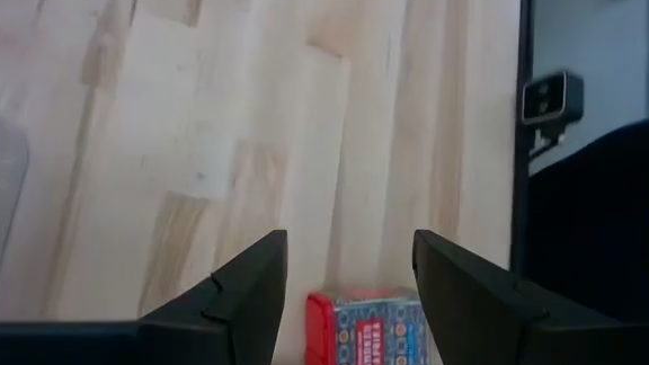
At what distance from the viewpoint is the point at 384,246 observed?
0.312m

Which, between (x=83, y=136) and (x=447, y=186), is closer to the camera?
(x=83, y=136)

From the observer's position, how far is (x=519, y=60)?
38.8 centimetres

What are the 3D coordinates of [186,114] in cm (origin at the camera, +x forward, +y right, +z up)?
(26.9, -10.2, 5.1)

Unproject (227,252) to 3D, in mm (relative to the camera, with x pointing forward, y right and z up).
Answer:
(268, -72, -52)

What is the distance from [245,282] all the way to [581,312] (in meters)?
0.060

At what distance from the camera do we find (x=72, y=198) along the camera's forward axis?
239 millimetres

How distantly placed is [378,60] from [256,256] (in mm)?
282

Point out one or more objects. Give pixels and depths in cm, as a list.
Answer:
- box [370, 335]: 25.3 cm

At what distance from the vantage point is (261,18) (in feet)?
0.972

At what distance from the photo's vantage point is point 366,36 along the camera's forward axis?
1.075ft

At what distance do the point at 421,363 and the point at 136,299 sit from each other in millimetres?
204

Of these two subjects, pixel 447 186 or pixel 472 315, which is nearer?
pixel 472 315

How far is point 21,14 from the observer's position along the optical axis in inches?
9.44

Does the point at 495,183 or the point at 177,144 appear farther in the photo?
the point at 495,183

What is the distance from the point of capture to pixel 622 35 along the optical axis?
1.818 metres

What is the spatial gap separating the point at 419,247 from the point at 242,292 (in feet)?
0.176

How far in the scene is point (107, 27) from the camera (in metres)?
0.257
